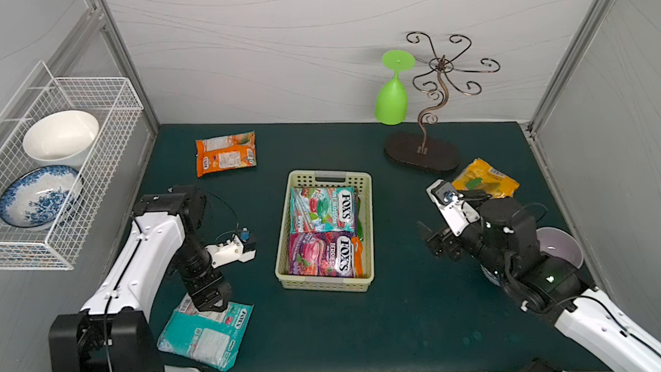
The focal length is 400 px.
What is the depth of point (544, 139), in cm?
127.3
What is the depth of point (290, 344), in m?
0.82
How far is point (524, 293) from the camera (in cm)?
54.0
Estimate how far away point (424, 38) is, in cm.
99.2
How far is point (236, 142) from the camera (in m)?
1.17
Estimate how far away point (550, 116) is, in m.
1.23
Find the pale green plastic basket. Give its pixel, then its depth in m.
(326, 230), 0.942 m
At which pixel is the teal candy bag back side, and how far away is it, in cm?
(214, 338), 81.8 cm
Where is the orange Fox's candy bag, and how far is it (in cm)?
(216, 153), 114.7 cm
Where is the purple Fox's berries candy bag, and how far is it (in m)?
(325, 254), 0.907 m
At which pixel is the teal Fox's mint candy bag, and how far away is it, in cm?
(314, 209), 97.0 cm
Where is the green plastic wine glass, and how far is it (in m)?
(390, 105), 0.977 m
